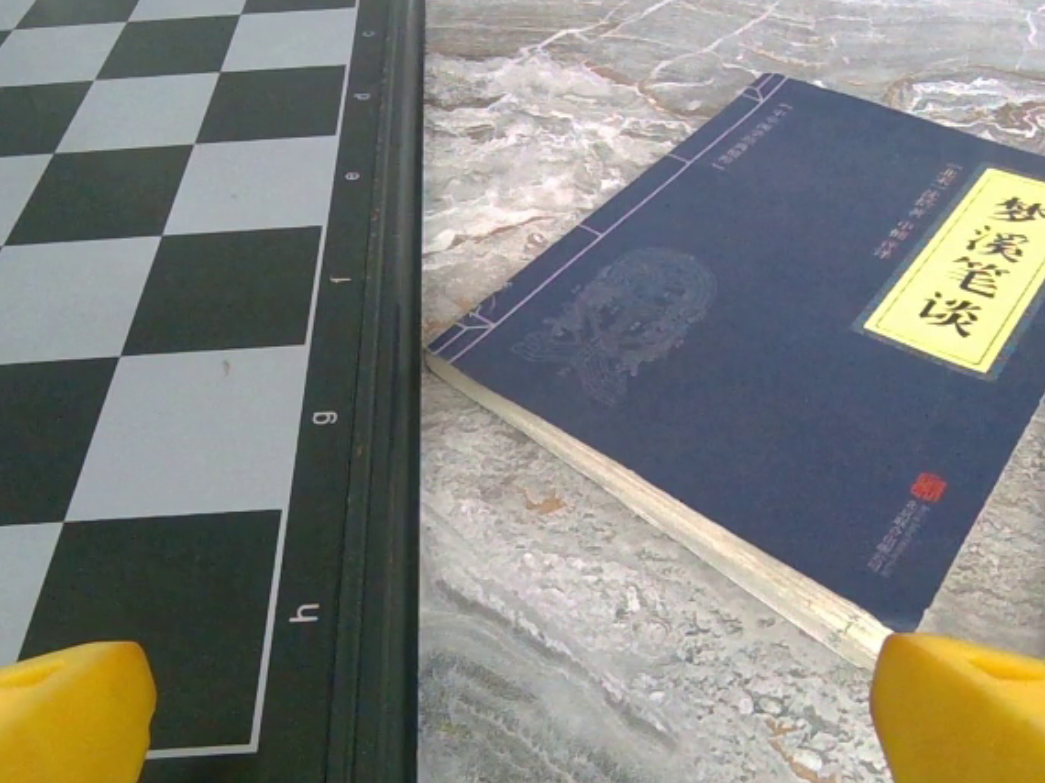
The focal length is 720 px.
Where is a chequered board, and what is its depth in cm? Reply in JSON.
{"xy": [121, 281], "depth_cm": 16.6}
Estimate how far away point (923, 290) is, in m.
0.19
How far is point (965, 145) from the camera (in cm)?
23.3
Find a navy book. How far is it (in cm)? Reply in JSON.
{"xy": [781, 356], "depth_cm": 18.3}
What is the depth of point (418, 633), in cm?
15.6
